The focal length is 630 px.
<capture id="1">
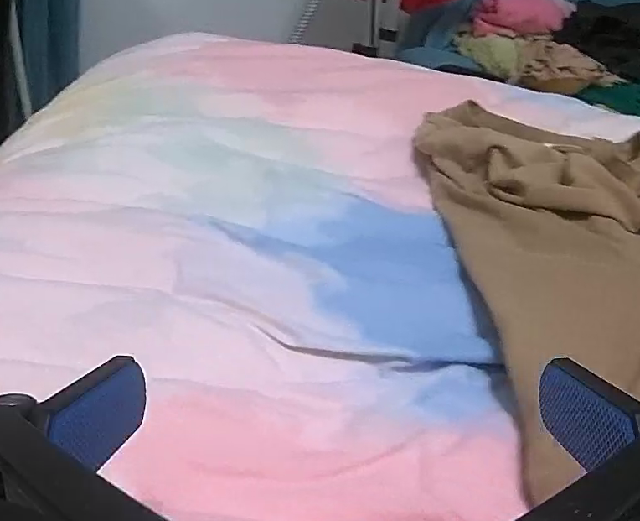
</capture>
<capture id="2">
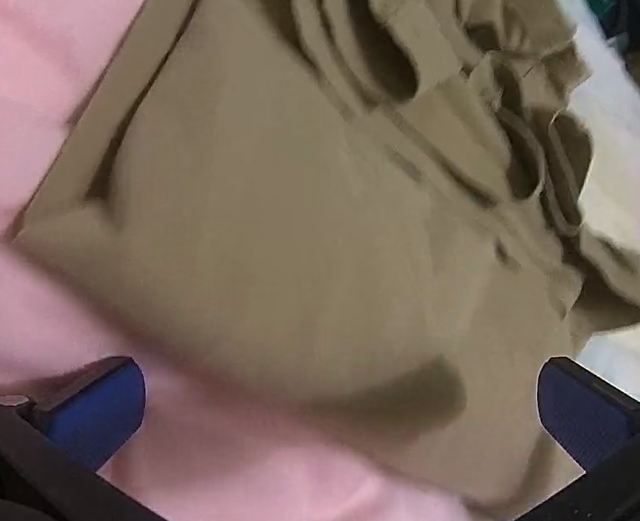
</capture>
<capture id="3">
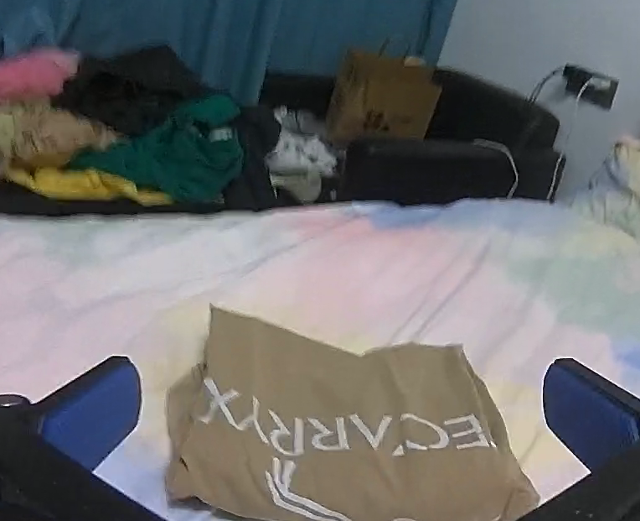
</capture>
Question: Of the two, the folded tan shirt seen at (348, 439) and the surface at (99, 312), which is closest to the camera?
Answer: the folded tan shirt seen at (348, 439)

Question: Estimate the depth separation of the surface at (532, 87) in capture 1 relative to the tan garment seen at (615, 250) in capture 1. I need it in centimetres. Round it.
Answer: 84 cm

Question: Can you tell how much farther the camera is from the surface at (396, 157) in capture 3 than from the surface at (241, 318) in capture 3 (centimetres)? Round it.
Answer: 72 cm

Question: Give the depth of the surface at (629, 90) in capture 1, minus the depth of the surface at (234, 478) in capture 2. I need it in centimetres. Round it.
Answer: 105 cm

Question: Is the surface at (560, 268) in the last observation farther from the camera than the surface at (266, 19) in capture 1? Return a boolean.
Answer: false

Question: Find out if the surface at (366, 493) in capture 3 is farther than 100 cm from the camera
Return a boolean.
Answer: false

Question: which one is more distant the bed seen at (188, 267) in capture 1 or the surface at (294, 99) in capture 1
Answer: the surface at (294, 99) in capture 1

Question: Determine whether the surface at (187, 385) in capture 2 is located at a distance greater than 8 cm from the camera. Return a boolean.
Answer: true

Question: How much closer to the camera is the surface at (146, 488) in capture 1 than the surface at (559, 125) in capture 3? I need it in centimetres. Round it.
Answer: 143 cm

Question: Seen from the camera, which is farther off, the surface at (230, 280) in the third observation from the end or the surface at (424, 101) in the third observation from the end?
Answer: the surface at (424, 101) in the third observation from the end

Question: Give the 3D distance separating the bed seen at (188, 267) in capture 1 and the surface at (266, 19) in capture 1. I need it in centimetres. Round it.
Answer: 148 cm

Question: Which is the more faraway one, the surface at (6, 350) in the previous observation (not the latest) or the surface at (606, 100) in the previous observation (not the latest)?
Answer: the surface at (606, 100) in the previous observation (not the latest)

